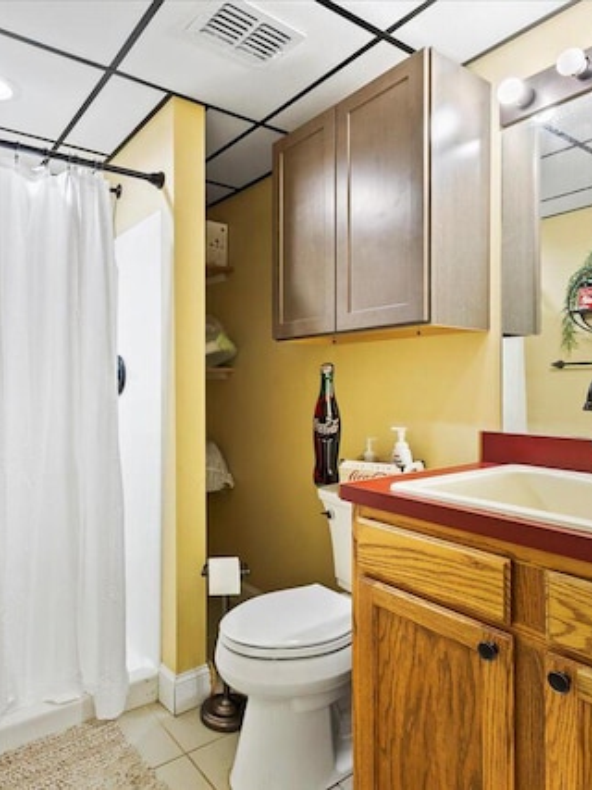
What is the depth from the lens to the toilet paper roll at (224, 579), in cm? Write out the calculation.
Edge pixels: (223, 556), (223, 597)
Physical span parallel to the image plane ≈ 14.9 cm
Span in pixels = 597 - 556 = 41 px
Focal length ≈ 530 px
Depth = focal length · physical span / span in pixels = 530 · 14.9 / 41 = 192.6 cm
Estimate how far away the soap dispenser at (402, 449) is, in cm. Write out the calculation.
Edge pixels: (397, 426), (405, 472)
Physical span parallel to the image plane ≈ 15.9 cm
Span in pixels = √((405 - 397)² + (472 - 426)²) = 47 px
Depth = focal length · physical span / span in pixels = 530 · 15.9 / 47 = 179.3 cm
